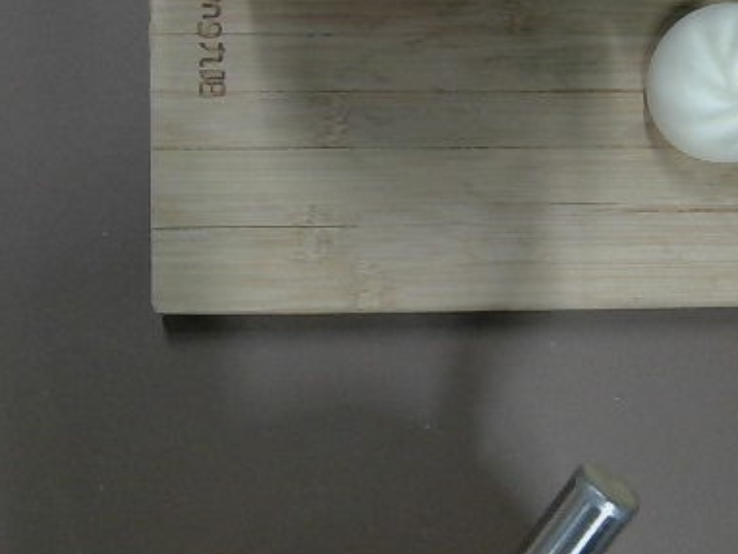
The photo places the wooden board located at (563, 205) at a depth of 346 mm.
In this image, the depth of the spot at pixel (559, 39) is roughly 345 mm.
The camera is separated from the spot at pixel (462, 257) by 348 mm.
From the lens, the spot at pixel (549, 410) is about 364 mm away.
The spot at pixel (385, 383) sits 366 mm from the camera.
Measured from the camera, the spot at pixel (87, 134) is 368 mm away.
